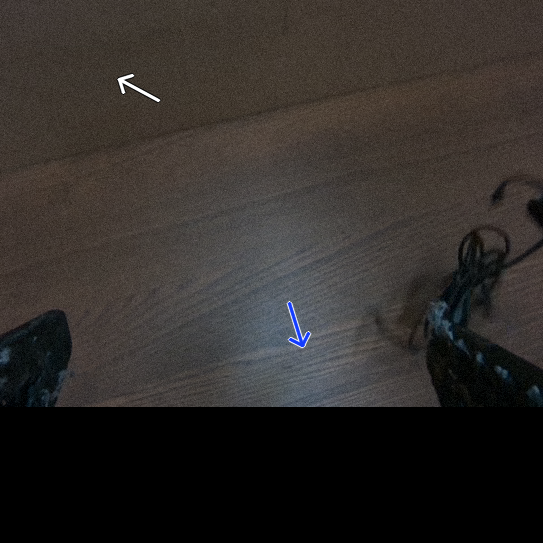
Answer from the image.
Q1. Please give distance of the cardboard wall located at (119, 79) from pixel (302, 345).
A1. around 444 millimetres

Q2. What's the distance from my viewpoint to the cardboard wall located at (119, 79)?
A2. around 496 millimetres

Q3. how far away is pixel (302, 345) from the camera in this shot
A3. around 506 millimetres

